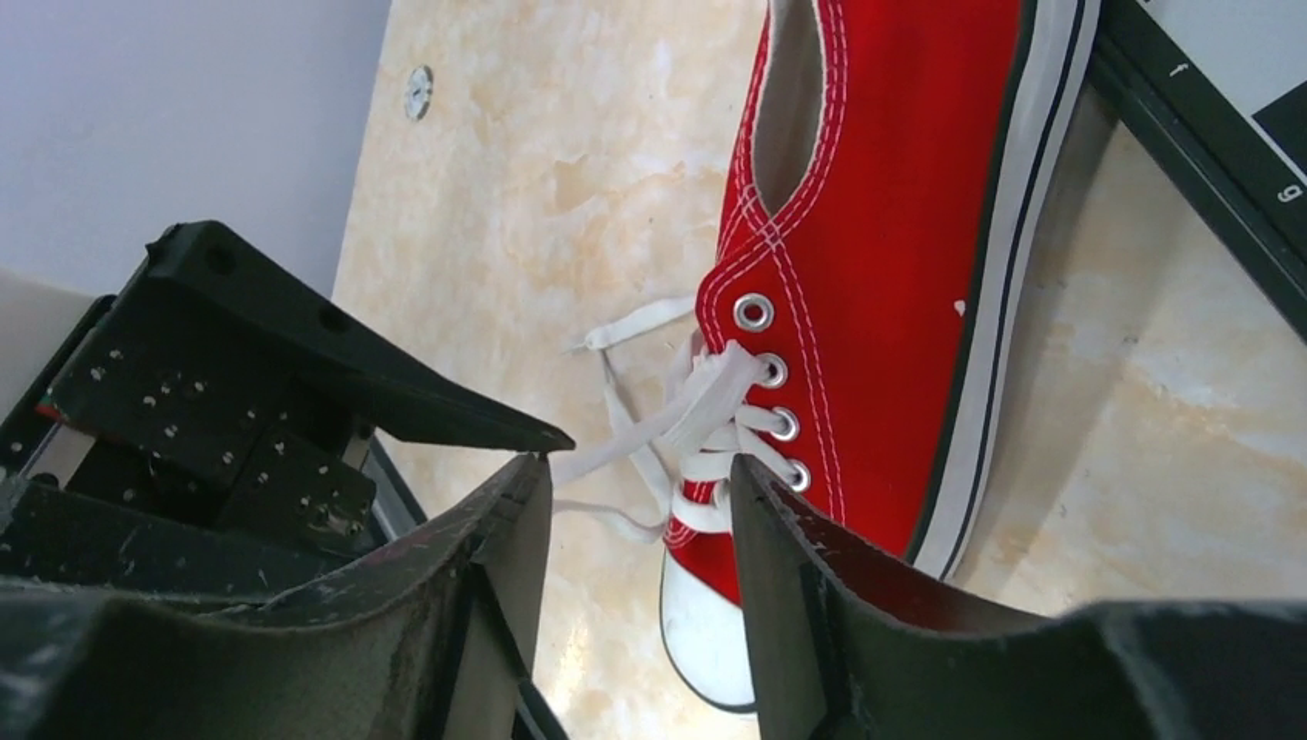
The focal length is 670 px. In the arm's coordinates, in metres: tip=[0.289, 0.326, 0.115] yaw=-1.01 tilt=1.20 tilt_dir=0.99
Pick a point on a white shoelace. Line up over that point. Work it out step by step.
White shoelace: pixel (709, 424)
Going straight down, the gripper lands at: (866, 468)
Gap right in the picture ≈ -0.008 m
Gap up in the picture ≈ 0.012 m
Picture right, in the arm's axes = (cos(yaw), sin(yaw)) = (cos(-1.01), sin(-1.01)) = (0.532, -0.847)
Picture up, in the arm's axes = (-sin(yaw), cos(yaw)) = (0.847, 0.532)
Move = gap right · picture right + gap up · picture up = -0.008 · (0.532, -0.847) + 0.012 · (0.847, 0.532) = (0.006, 0.013) m
Target = tip + move = (0.289, 0.326) + (0.006, 0.013) = (0.295, 0.339) m
Length of the move = √(0.006² + 0.013²) = 0.014 m
Lined up before moving (within 0.02 m)? 0.014 < 0.02, so yes
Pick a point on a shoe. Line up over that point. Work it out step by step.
Shoe: pixel (837, 376)
Going straight down, the gripper lands at: (866, 468)
Gap right in the picture ≈ 0.027 m (measured parallel to the ground, though from here the point appears left of the landing spot)
Gap up in the picture ≈ 0.022 m
Picture right, in the arm's axes = (cos(yaw), sin(yaw)) = (cos(-1.01), sin(-1.01)) = (0.532, -0.847)
Picture up, in the arm's axes = (-sin(yaw), cos(yaw)) = (0.847, 0.532)
Move = gap right · picture right + gap up · picture up = 0.027 · (0.532, -0.847) + 0.022 · (0.847, 0.532) = (0.033, -0.011) m
Target = tip + move = (0.289, 0.326) + (0.033, -0.011) = (0.322, 0.315) m
Length of the move = √(0.033² + (-0.011)²) = 0.035 m
Lined up before moving (within 0.02 m)? 0.035 ≥ 0.02, so no
